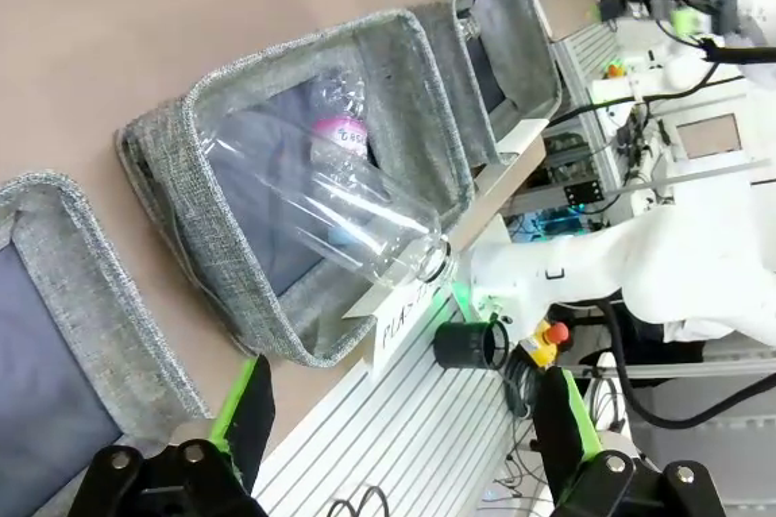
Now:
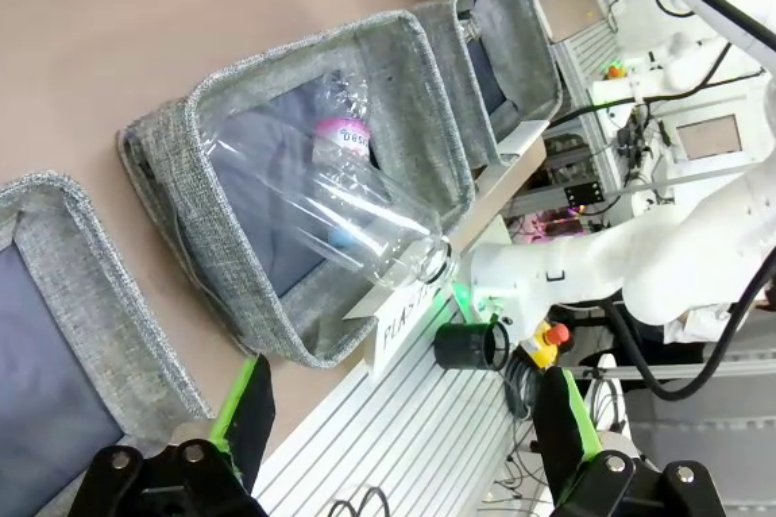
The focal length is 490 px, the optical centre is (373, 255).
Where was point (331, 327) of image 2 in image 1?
[330, 326]
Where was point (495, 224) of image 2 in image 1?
[495, 223]
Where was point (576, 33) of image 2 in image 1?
[576, 31]
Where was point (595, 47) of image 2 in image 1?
[595, 46]
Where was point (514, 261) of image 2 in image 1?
[514, 259]
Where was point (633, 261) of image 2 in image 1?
[634, 259]
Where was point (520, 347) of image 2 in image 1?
[519, 346]
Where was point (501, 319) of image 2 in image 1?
[500, 318]
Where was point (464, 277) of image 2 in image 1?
[464, 276]
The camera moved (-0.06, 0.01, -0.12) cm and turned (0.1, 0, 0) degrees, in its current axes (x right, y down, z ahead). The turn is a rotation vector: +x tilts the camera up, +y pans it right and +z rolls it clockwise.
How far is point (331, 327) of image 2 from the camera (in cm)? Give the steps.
Match in image 1: (330, 326)
Lens distortion: small
With the camera's turn undone = (330, 326) rotated by (-0.1, 0, 0) degrees = (330, 327)
Shift in x = 330 - 331 = -1 px, too small to triangulate
Estimated depth ≈ 42.0 cm
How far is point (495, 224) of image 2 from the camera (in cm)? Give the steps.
Match in image 1: (495, 223)
Lens distortion: small
With the camera's turn undone = (495, 223) rotated by (-0.1, 0, 0) degrees = (495, 224)
Shift in x = 495 - 495 = 0 px, too small to triangulate
Estimated depth ≈ 95.0 cm
